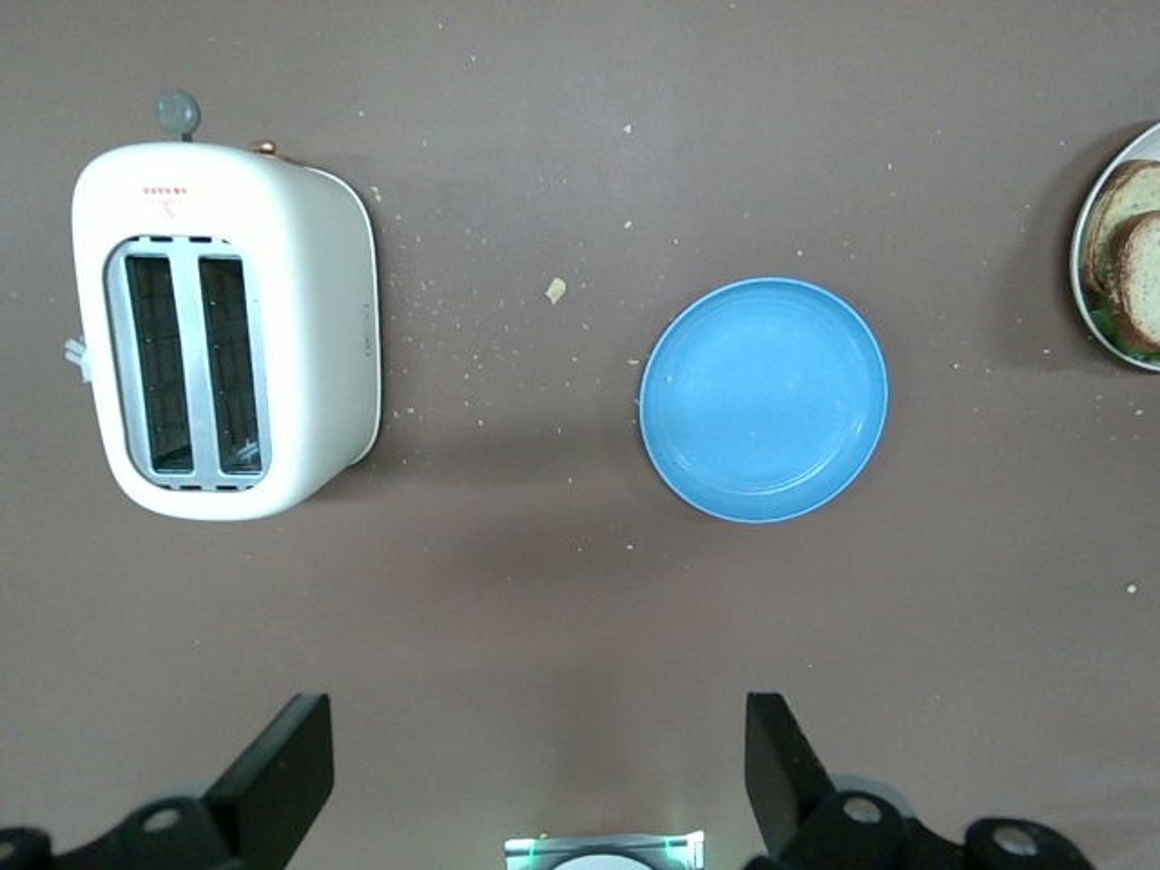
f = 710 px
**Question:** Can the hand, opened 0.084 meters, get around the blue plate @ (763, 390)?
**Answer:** no

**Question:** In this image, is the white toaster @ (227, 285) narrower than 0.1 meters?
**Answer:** no

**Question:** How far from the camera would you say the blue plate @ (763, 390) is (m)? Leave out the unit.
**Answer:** 0.57

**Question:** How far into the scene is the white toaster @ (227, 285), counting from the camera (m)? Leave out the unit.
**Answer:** 0.42

